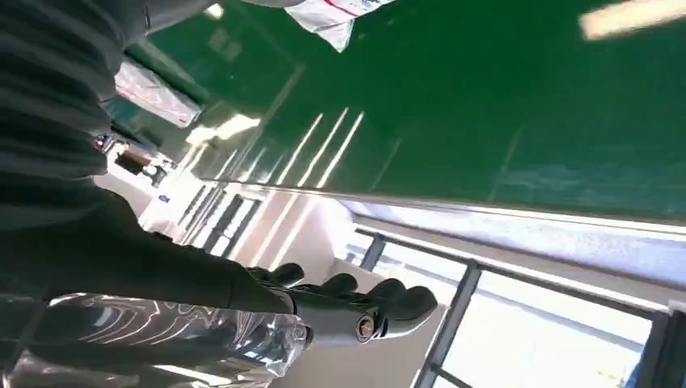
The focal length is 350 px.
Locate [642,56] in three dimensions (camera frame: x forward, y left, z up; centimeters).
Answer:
(25.3, -21.9, 10.3)

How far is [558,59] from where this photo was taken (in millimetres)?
286

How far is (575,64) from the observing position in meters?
0.283

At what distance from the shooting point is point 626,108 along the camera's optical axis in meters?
0.299

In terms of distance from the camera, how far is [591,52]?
10.56 inches

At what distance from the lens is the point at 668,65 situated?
250 millimetres

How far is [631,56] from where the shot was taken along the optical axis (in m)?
0.256

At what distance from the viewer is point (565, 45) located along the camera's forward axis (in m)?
0.273

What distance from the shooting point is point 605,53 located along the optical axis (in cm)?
26.4

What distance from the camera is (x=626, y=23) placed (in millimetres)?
239
